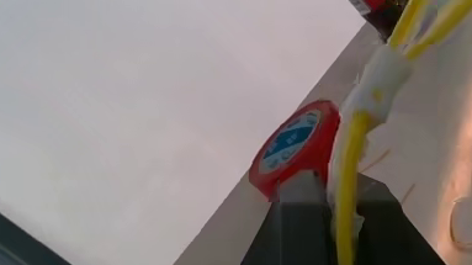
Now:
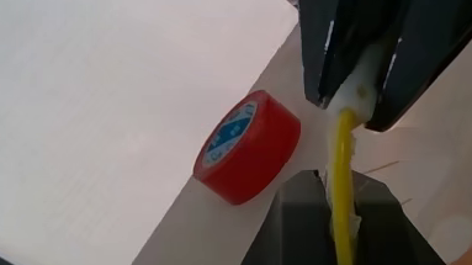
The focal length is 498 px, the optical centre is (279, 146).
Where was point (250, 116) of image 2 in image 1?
[312, 125]
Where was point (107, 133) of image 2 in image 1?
[158, 131]
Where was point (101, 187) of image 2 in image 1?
[148, 185]
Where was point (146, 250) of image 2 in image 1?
[189, 252]
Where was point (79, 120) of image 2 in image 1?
[132, 116]
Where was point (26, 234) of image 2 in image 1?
[72, 226]
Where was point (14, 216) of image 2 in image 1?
[62, 206]
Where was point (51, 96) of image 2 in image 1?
[107, 91]
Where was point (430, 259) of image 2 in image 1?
on the gripper
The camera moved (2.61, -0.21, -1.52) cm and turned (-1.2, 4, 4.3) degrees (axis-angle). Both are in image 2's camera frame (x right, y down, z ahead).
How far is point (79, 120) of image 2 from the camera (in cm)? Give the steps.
In image 1: (132, 116)
Lens distortion: small
Corrected for the turn = (132, 116) rotated by (1.2, -4, -4.3) degrees = (91, 117)
Parallax in x = 91 - 79 = 12 px
Pixels from centre = 91 - 279 = -188 px
Depth = (focal length * move right - pixels from centre * move ahead) / parallax = (498 * 2.61 - (-188) * (-1.52)) / 12 = (1299.78 - 285.76) / 12 = 1014.02 / 12 = 84.5 cm
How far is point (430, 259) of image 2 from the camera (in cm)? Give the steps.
In image 1: it moves with the camera, so can't triangulate
Estimated depth: about 6.7 cm
